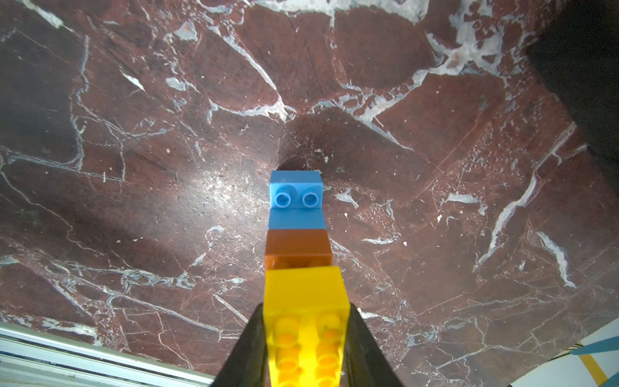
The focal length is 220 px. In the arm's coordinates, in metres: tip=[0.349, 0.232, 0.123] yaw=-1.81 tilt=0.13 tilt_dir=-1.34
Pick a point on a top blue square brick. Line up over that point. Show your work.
Top blue square brick: pixel (295, 187)
Where the gripper would land: (305, 314)
Gap right in the picture ~ 0.000 m
Gap up in the picture ~ 0.035 m
Picture right, in the arm's axes = (cos(yaw), sin(yaw)) = (cos(-1.81), sin(-1.81)) = (-0.237, -0.972)
Picture up, in the arm's axes = (-sin(yaw), cos(yaw)) = (0.972, -0.237)
Move = gap right * picture right + gap up * picture up = 0.000 * (-0.237, -0.972) + 0.035 * (0.972, -0.237) = (0.034, -0.008) m
New position = tip + move = (0.349, 0.232) + (0.034, -0.008) = (0.383, 0.224) m
Distance to move = sqrt(0.034**2 + (-0.008)**2) = 0.035 m
Lined up to begin with (within 0.02 m)? 0.035 >= 0.02, so no
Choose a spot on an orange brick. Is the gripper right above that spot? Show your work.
Orange brick: pixel (295, 247)
Where the gripper would land: (305, 314)
Gap right in the picture ~ -0.003 m
Gap up in the picture ~ 0.019 m
Picture right, in the arm's axes = (cos(yaw), sin(yaw)) = (cos(-1.81), sin(-1.81)) = (-0.237, -0.972)
Picture up, in the arm's axes = (-sin(yaw), cos(yaw)) = (0.972, -0.237)
Move = gap right * picture right + gap up * picture up = -0.003 * (-0.237, -0.972) + 0.019 * (0.972, -0.237) = (0.019, -0.002) m
New position = tip + move = (0.349, 0.232) + (0.019, -0.002) = (0.368, 0.230) m
Distance to move = sqrt(0.019**2 + (-0.002)**2) = 0.019 m
Lined up (within 0.02 m)? 0.019 < 0.02, so yes
